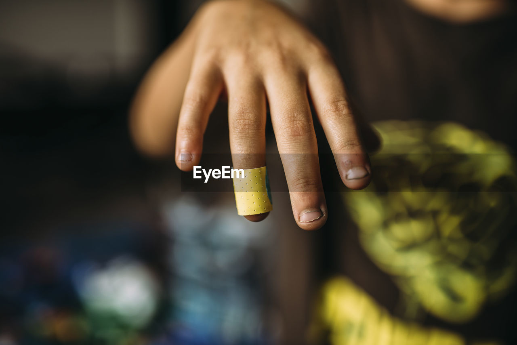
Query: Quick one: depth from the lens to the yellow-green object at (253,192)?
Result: 0.147 m
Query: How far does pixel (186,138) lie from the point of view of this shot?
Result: 0.152 m
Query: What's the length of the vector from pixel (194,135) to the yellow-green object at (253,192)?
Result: 0.035 m
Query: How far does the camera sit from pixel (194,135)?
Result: 0.153 m
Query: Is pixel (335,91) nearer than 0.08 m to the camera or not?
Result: No
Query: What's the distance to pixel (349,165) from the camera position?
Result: 0.140 m
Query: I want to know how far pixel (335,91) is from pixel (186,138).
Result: 0.067 m
